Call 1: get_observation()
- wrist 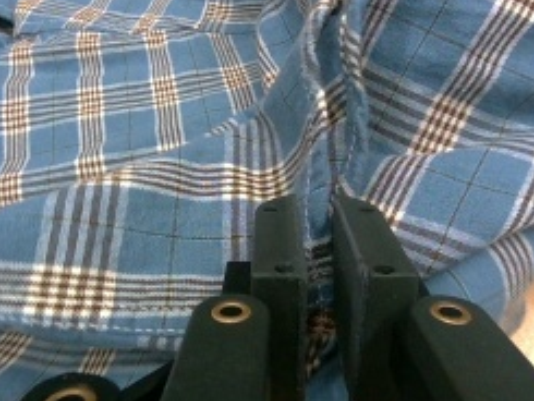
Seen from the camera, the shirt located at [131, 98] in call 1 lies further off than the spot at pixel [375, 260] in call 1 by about 13.2 centimetres.
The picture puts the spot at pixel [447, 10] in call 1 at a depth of 13.7 centimetres.
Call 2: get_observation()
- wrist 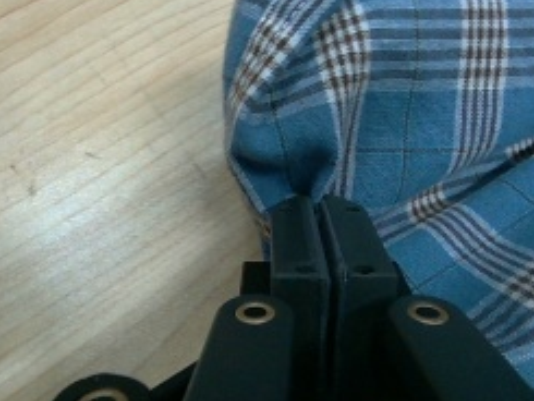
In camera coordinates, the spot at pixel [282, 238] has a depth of 8.4 centimetres.
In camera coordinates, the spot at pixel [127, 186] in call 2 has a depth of 12.2 centimetres.
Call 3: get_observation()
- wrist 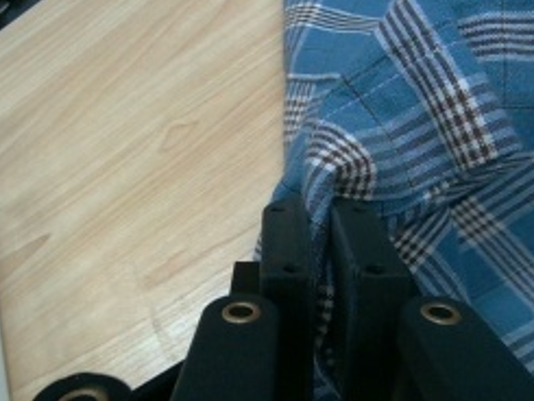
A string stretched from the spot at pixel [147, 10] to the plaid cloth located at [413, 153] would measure 20.6 centimetres.
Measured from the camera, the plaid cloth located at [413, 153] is 12.0 centimetres away.
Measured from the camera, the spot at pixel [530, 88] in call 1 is 13.7 centimetres away.
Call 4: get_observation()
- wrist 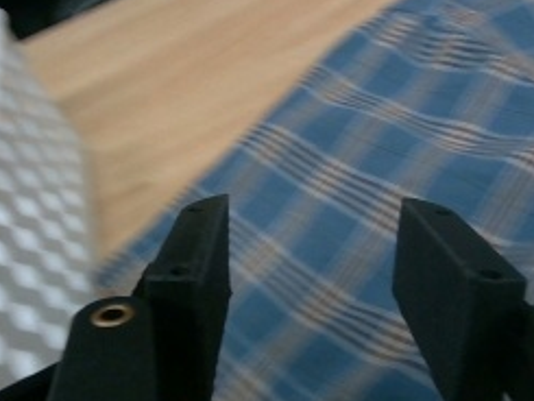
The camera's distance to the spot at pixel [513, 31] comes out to 21.2 centimetres.
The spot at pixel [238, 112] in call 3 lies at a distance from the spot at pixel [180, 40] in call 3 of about 6.8 centimetres.
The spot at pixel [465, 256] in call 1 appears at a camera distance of 11.8 centimetres.
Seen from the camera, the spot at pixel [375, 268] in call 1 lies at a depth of 7.6 centimetres.
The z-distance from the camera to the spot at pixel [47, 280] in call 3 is 20.2 centimetres.
